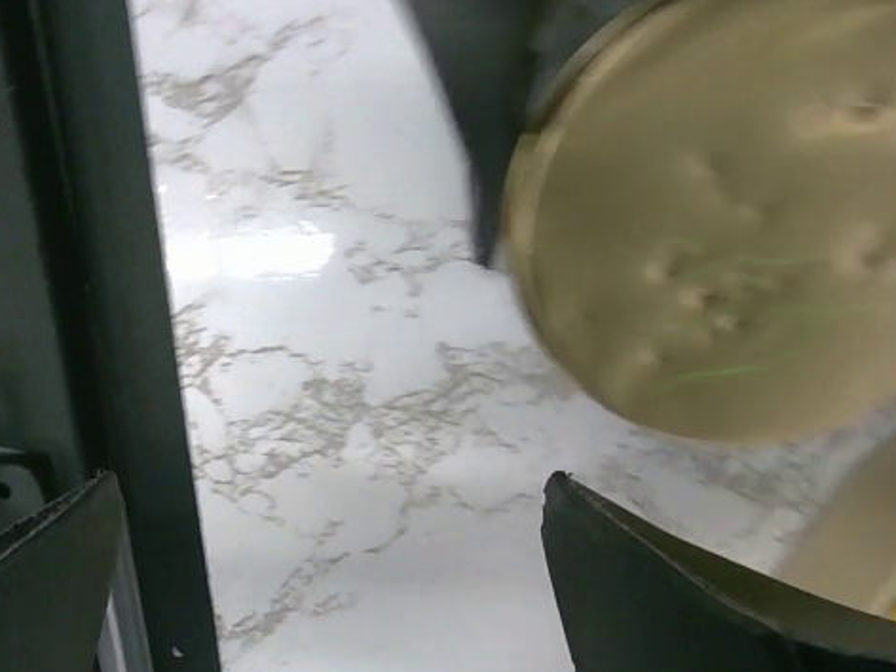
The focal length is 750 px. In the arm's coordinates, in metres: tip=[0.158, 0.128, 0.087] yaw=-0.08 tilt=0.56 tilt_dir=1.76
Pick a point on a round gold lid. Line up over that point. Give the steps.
Round gold lid: at (729, 196)
Spot straight below the gripper: (375, 381)
Offset right in the image ≈ 0.067 m
Offset up in the image ≈ 0.060 m
Image right, in the arm's axes = (cos(yaw), sin(yaw)) = (cos(-0.08), sin(-0.08)) = (0.997, -0.080)
Image up, in the arm's axes = (-sin(yaw), cos(yaw)) = (0.080, 0.997)
Move = offset right × image right + offset up × image up = 0.067 × (0.997, -0.080) + 0.060 × (0.080, 0.997) = (0.072, 0.054) m
New position = tip + move = (0.158, 0.128) + (0.072, 0.054) = (0.230, 0.182) m
Length of the move = √(0.072² + 0.054²) = 0.090 m
Already lined up (within 0.02 m)? 0.090 ≥ 0.02, so no
